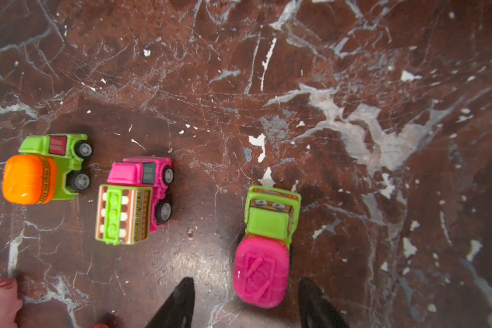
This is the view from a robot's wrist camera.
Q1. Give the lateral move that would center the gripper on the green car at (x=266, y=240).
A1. Looks like 1.2 centimeters right.

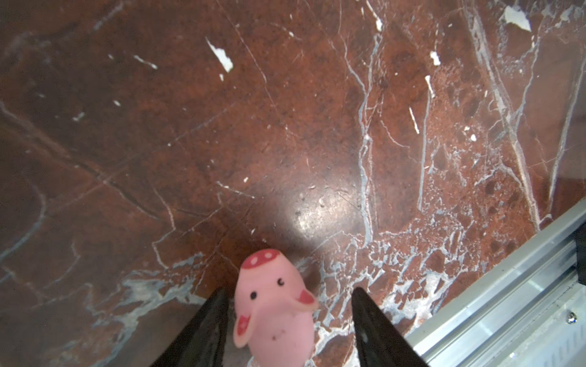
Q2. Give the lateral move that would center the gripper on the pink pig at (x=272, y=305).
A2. Looks like 0.7 centimeters left.

